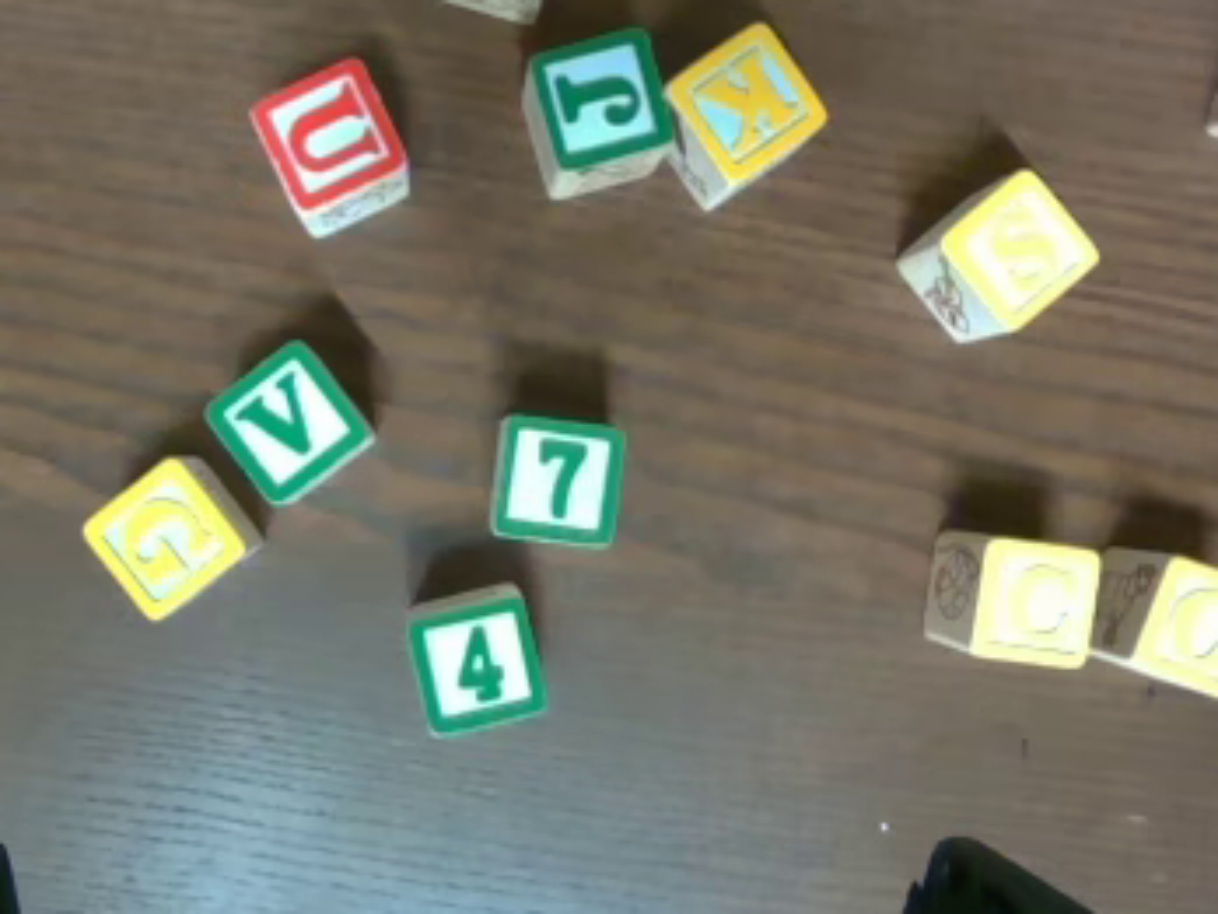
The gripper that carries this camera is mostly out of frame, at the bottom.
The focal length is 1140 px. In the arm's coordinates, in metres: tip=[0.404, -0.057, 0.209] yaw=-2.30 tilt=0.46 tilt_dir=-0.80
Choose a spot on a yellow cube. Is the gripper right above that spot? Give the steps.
Yellow cube: pixel (173, 534)
Going straight down, the gripper lands at: (426, 638)
Gap right in the image ~ -0.062 m
Gap up in the image ~ 0.026 m
Image right, in the arm's axes = (cos(yaw), sin(yaw)) = (cos(-2.30), sin(-2.30)) = (-0.666, -0.746)
Image up, in the arm's axes = (-sin(yaw), cos(yaw)) = (0.746, -0.666)
Move = gap right * image right + gap up * image up = -0.062 * (-0.666, -0.746) + 0.026 * (0.746, -0.666) = (0.061, 0.029) m
Target = tip + move = (0.404, -0.057) + (0.061, 0.029) = (0.465, -0.028) m
Length of the move = sqrt(0.061**2 + 0.029**2) = 0.068 m
Lined up (within 0.02 m)? 0.068 >= 0.02, so no
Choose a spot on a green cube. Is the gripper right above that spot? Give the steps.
Green cube: pixel (288, 425)
Going straight down, the gripper lands at: (426, 638)
Gap right in the image ~ -0.034 m
Gap up in the image ~ 0.053 m
Image right, in the arm's axes = (cos(yaw), sin(yaw)) = (cos(-2.30), sin(-2.30)) = (-0.666, -0.746)
Image up, in the arm's axes = (-sin(yaw), cos(yaw)) = (0.746, -0.666)
Move = gap right * image right + gap up * image up = -0.034 * (-0.666, -0.746) + 0.053 * (0.746, -0.666) = (0.062, -0.010) m
Target = tip + move = (0.404, -0.057) + (0.062, -0.010) = (0.466, -0.067) m
Length of the move = sqrt(0.062**2 + (-0.010)**2) = 0.063 m
Lined up (within 0.02 m)? 0.063 >= 0.02, so no
